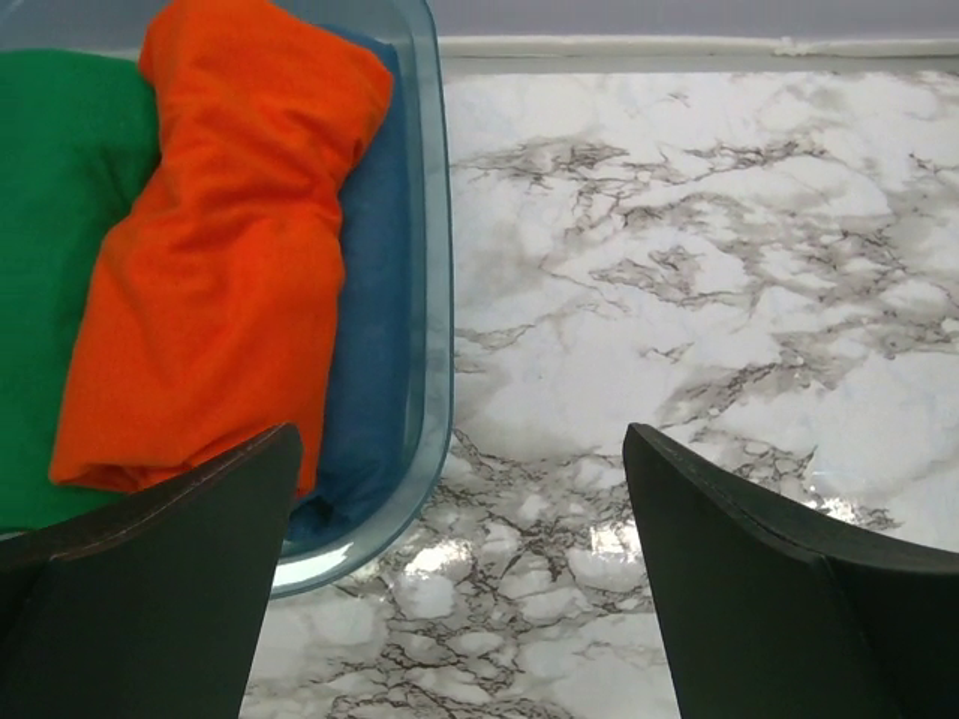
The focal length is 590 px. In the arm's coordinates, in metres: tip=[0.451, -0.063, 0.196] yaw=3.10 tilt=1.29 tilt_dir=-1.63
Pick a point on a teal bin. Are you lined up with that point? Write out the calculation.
Teal bin: pixel (95, 26)
Where the gripper would land, going straight down: (452, 535)
Gap right in the picture ≈ -0.226 m
Gap up in the picture ≈ 0.290 m
Picture right, in the arm's axes = (cos(yaw), sin(yaw)) = (cos(3.10), sin(3.10)) = (-0.999, 0.042)
Picture up, in the arm's axes = (-sin(yaw), cos(yaw)) = (-0.042, -0.999)
Move = gap right × picture right + gap up × picture up = -0.226 × (-0.999, 0.042) + 0.290 × (-0.042, -0.999) = (0.214, -0.299) m
Goal = tip + move = (0.451, -0.063) + (0.214, -0.299) = (0.665, -0.362) m
Length of the move = √(0.214² + (-0.299)²) = 0.368 m
Lined up (within 0.02 m)? 0.368 ≥ 0.02, so no
